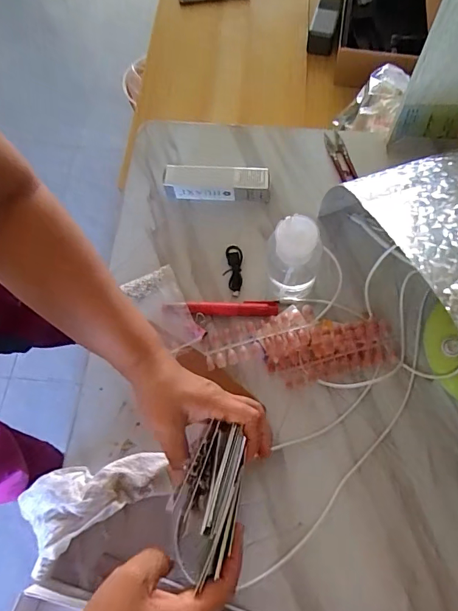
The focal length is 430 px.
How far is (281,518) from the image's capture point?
1.465 feet

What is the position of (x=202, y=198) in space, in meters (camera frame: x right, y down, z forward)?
(-0.035, -0.146, 0.579)

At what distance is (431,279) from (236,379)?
240mm

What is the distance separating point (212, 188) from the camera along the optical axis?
56.2cm

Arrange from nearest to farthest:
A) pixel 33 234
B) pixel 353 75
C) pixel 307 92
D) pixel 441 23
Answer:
1. pixel 33 234
2. pixel 441 23
3. pixel 353 75
4. pixel 307 92

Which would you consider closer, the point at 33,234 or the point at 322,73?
the point at 33,234

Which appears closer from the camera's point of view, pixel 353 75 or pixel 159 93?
pixel 353 75

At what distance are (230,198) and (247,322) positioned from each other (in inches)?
7.02

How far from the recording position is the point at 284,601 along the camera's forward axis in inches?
16.75

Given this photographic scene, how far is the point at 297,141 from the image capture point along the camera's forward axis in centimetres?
61.6

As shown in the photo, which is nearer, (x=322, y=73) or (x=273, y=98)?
(x=322, y=73)

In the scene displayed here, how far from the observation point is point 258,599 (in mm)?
425

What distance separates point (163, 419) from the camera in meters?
0.39

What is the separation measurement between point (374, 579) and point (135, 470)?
0.26 m

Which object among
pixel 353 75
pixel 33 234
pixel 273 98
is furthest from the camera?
pixel 273 98

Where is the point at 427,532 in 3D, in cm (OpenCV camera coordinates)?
(20.0, 22.7, 43.6)

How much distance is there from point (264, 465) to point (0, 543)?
1.05m

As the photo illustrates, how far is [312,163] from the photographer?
1.976 feet

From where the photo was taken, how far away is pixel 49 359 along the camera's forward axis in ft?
4.38

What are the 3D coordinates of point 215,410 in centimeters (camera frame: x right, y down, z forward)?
(-1.2, 9.2, 38.9)

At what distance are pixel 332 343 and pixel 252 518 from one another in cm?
20.1

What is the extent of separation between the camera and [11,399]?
49.76 inches

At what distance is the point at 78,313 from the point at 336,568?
0.35 meters
